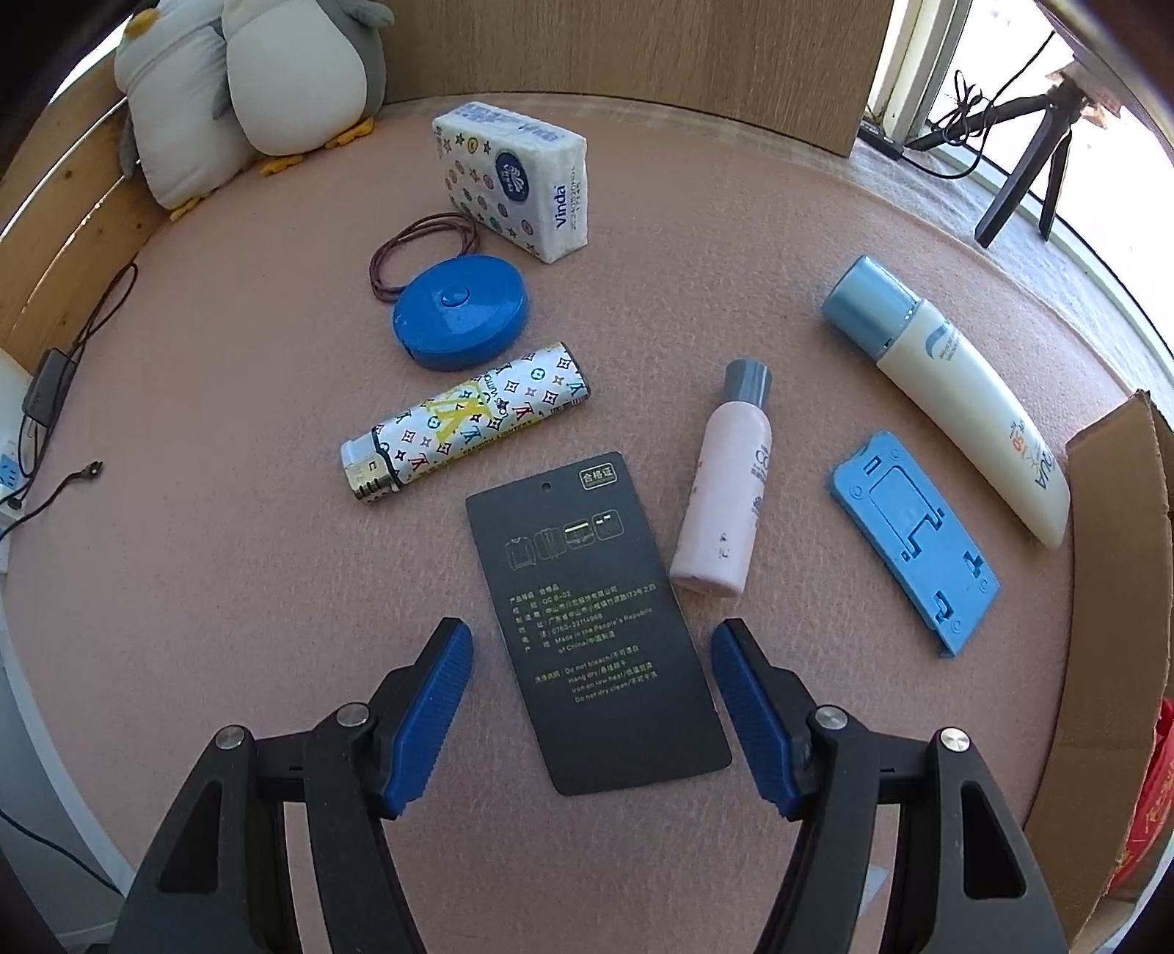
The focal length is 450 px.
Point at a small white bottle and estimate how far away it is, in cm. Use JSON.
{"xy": [719, 528], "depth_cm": 11.0}
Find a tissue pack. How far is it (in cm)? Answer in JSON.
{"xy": [515, 173], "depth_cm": 12.4}
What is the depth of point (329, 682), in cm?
11.8
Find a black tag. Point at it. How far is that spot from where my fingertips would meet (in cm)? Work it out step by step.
Where the fingertips would meet: at (593, 634), depth ≈ 12.9 cm
Black tag: at (609, 674), depth ≈ 11.8 cm
Forward = object depth - fingertip depth = 11.8 - 12.9 = -1.1 cm
Right of the fingertips ≈ 0.4 cm
Down from the fingertips ≈ 0.8 cm
Straight-line distance = √(forward² + right² + down²) = √((-1.1)² + 0.4² + 0.8²) = 1.4 cm
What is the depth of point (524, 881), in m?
0.099
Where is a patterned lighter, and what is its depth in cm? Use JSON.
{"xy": [536, 385], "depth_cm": 13.3}
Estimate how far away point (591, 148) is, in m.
0.194
